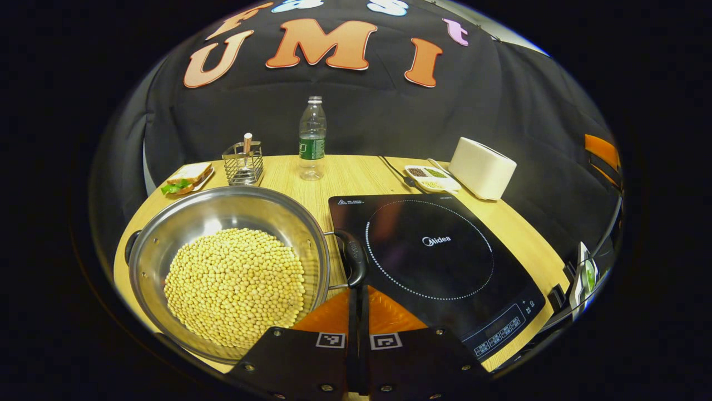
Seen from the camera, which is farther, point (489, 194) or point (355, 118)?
point (355, 118)

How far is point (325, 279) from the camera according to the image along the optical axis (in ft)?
0.444

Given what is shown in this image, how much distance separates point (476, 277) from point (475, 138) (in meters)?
0.892

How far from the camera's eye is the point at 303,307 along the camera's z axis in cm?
15.1

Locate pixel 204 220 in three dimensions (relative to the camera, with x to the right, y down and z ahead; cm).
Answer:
(-24.6, 3.2, 21.2)

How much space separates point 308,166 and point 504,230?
0.526 m

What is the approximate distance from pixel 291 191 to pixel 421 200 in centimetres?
27.9

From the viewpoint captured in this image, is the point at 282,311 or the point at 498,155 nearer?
the point at 282,311

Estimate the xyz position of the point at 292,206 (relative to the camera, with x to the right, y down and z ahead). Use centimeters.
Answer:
(-7.9, 0.4, 21.3)

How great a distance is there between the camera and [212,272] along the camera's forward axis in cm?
15.5

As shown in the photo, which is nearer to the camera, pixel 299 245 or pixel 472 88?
pixel 299 245

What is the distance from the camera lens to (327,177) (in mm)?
459

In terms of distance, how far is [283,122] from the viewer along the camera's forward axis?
1.840 ft

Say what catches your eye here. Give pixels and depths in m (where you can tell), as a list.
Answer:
- cooktop (434,250): 0.207 m
- sandwich plate (188,178)
- divided dish (431,176): 0.486 m
- wire rack (243,164)
- toaster (481,168): 0.408 m
- bottle (312,139): 0.373 m

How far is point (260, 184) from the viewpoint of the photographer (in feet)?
1.298

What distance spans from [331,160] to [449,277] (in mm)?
502

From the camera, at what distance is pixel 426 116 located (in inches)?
24.95

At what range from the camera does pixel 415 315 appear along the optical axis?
13.1 cm
